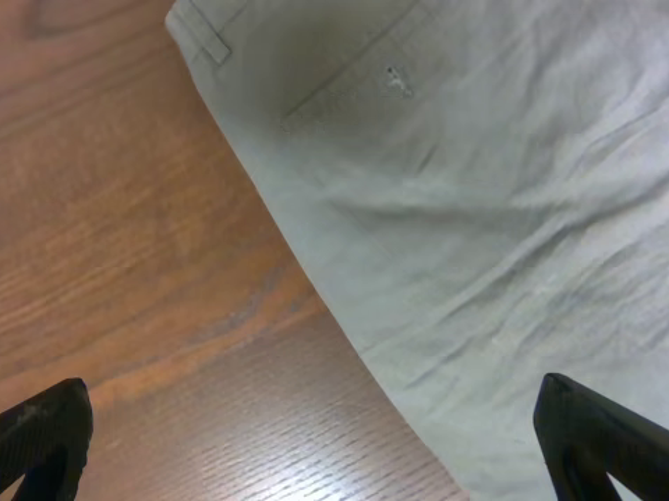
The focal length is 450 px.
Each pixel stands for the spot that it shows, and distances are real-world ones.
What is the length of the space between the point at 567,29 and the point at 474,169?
90 mm

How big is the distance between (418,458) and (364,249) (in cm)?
12.9

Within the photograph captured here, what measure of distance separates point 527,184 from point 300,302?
0.481 ft

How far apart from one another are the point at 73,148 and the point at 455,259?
0.250 metres

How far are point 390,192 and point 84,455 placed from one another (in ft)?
0.672

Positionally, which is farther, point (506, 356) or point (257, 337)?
point (257, 337)

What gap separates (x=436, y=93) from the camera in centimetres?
26.0

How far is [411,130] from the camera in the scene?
0.261 m

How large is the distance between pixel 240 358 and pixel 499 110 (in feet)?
0.687

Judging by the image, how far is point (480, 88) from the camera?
257mm

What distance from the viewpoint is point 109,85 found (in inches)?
11.25

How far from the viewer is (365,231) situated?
10.35 inches

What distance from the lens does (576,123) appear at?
253mm

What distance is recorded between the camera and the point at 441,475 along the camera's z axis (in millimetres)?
271

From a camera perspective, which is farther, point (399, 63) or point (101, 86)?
point (101, 86)

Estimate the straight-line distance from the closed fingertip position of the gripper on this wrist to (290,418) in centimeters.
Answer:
19.2

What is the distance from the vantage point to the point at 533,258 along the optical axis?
255 mm

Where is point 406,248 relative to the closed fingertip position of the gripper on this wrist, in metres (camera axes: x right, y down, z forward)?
(0.046, -0.036, 0.166)

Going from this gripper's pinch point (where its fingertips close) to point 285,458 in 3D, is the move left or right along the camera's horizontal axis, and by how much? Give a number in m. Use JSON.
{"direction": "left", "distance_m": 0.025}

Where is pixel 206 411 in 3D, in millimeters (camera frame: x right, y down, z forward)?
(-79, 99, 275)

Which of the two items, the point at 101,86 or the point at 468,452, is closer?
the point at 468,452

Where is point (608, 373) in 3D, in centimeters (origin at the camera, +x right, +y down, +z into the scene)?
(14.7, 6.7, 25.1)

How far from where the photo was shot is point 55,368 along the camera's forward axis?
277 millimetres

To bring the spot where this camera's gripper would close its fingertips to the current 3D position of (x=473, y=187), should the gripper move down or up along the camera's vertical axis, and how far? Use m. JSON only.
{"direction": "up", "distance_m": 0.070}

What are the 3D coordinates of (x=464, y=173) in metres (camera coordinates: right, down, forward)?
(0.073, -0.044, 0.258)
